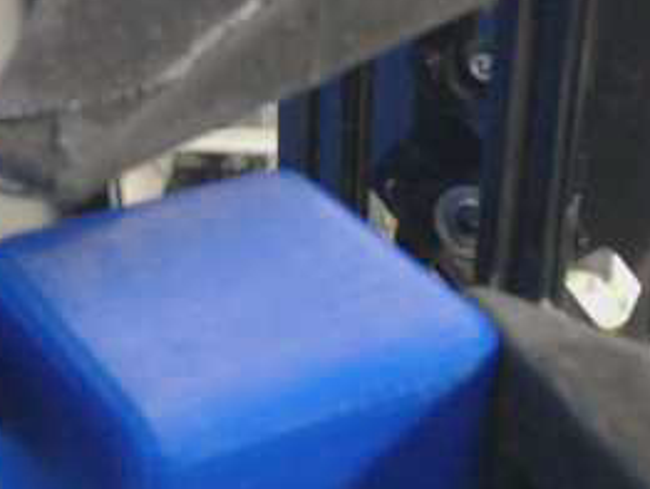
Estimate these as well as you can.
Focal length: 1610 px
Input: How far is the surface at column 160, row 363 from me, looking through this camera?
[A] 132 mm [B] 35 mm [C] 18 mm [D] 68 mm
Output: A
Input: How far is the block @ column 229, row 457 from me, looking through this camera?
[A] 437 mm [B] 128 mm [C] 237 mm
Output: B
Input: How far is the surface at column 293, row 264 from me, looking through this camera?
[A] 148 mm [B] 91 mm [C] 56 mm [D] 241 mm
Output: A
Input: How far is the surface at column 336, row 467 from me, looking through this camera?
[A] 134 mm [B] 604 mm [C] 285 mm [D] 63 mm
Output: A
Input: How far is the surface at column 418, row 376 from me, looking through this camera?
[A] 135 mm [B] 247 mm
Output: A
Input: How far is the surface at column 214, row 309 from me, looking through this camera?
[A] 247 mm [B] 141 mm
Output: B
